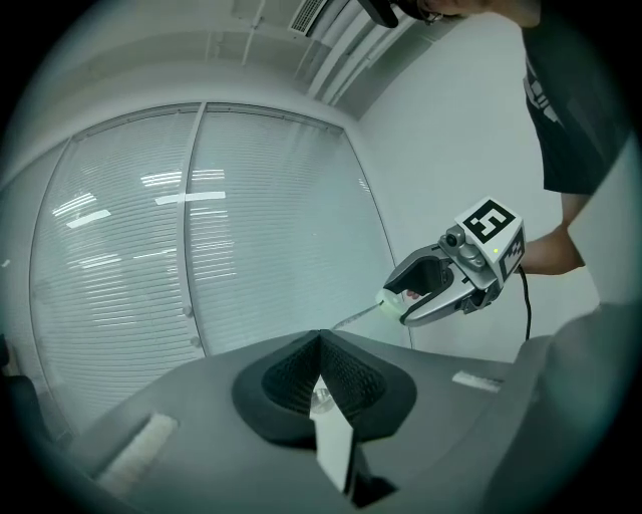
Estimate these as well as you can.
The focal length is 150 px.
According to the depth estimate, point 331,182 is 86.0 centimetres from the camera.
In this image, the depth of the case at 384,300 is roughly 18.9 centimetres.
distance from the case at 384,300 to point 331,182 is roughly 84.2 centimetres
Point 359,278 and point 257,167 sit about 77.7 centimetres from each other.
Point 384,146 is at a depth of 111.2 centimetres.
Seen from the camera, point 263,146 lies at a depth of 70.1 centimetres.
